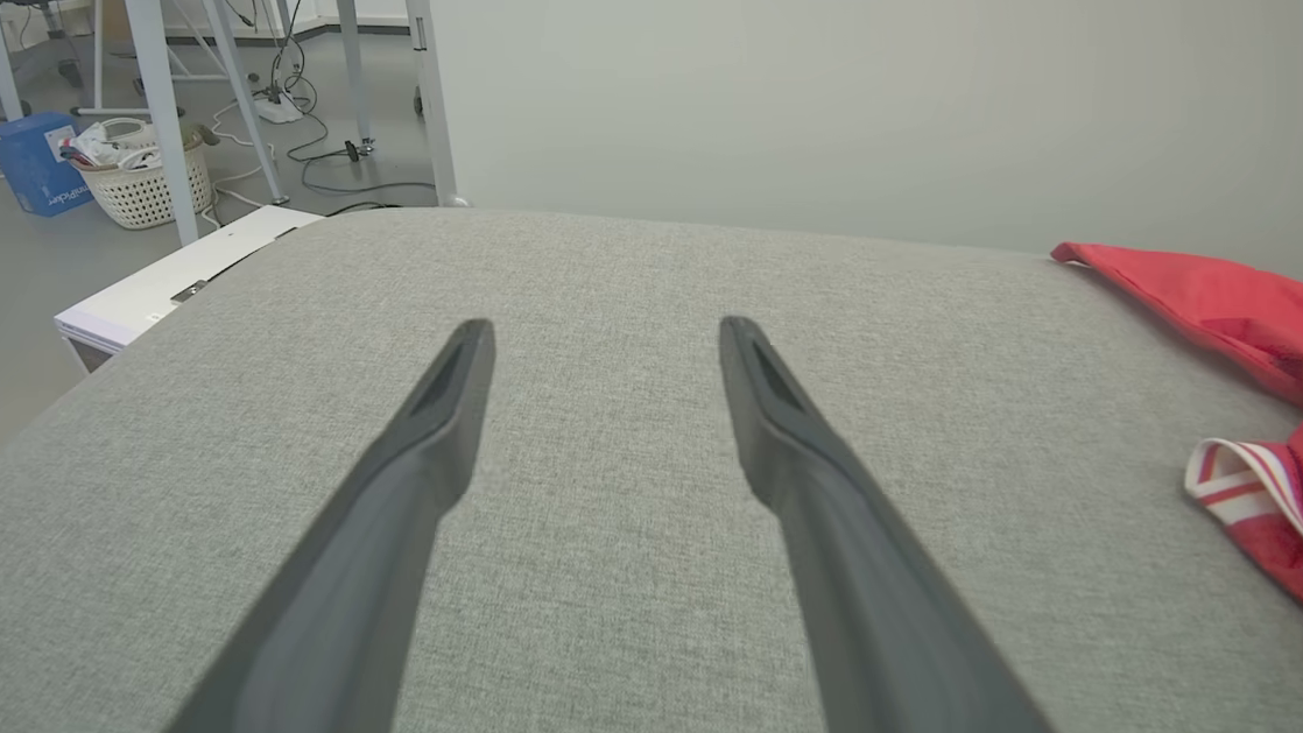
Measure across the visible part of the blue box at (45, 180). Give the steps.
True size ≈ 21.4 cm
Edges: (25, 118), (57, 214)
Size in the image = √((57 − 25)² + (214 − 118)²) = 101 px
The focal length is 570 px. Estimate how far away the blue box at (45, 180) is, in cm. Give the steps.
Distance from the camera = focal length × true size ÷ size in the image = 570 × 21.4 ÷ 101 = 120.8 cm
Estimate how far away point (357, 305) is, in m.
0.335
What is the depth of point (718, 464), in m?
0.230
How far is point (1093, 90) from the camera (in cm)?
50.0
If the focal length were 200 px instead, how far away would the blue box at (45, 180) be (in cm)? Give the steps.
Distance from the camera = focal length × true size ÷ size in the image = 200 × 21.4 ÷ 101 = 42.4 cm
